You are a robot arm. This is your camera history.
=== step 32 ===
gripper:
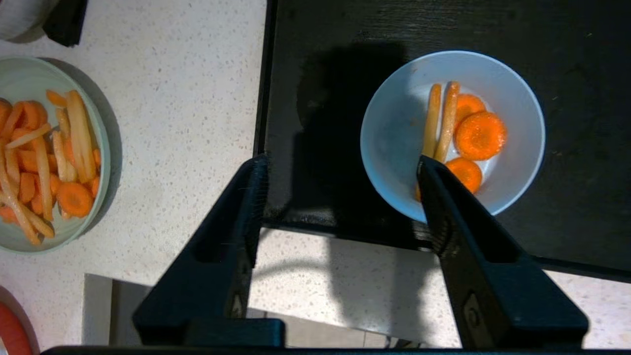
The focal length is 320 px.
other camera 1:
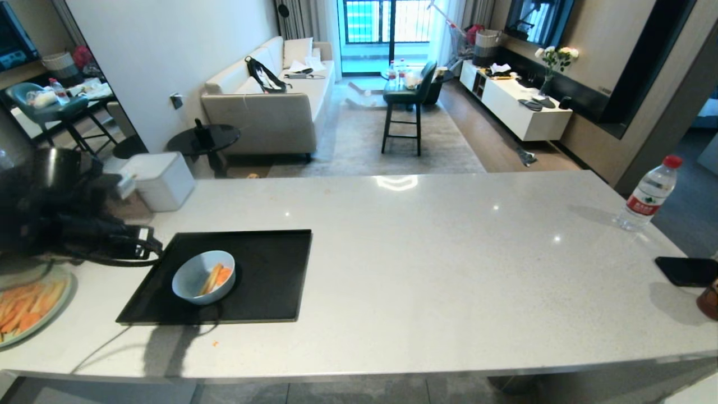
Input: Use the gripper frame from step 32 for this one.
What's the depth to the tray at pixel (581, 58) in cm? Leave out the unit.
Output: 24.9
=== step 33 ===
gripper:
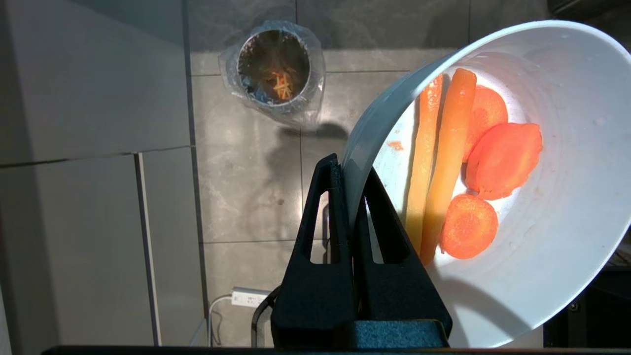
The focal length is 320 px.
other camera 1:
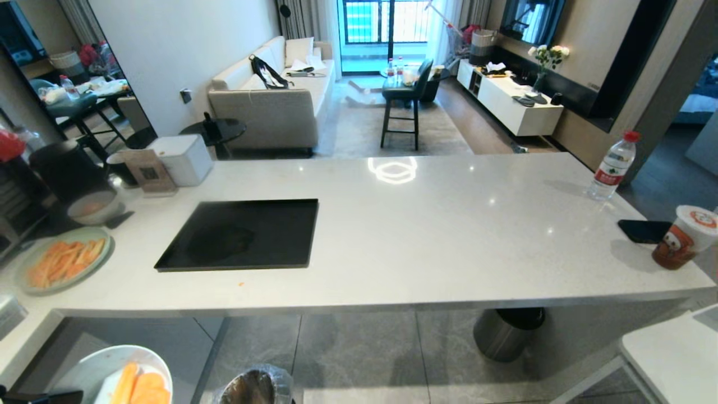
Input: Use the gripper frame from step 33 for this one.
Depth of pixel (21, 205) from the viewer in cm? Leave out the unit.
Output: 40.9
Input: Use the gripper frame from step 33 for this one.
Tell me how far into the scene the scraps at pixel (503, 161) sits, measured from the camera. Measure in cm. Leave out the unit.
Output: 14.3
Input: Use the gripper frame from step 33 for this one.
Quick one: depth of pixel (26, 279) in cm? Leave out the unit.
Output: 41.7
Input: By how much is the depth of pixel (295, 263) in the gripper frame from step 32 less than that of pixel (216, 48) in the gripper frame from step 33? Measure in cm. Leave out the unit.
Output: 76.1
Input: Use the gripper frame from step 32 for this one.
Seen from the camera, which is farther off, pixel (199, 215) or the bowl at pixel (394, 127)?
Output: pixel (199, 215)
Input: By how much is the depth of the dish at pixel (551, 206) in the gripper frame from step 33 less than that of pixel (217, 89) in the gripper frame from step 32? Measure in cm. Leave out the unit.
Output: 14.7
